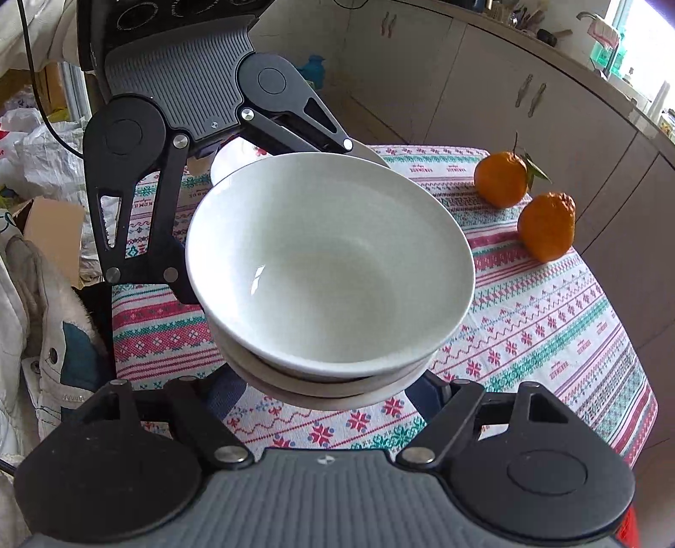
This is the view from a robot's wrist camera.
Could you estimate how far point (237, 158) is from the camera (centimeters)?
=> 30.2 centimeters
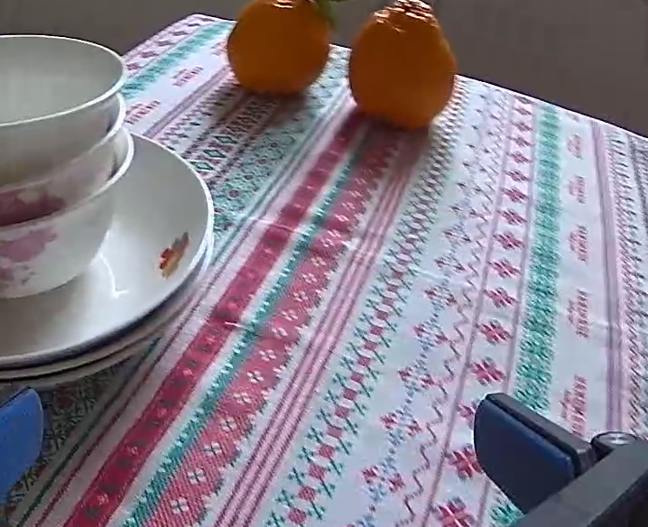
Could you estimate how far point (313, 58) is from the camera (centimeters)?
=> 48.0 centimeters
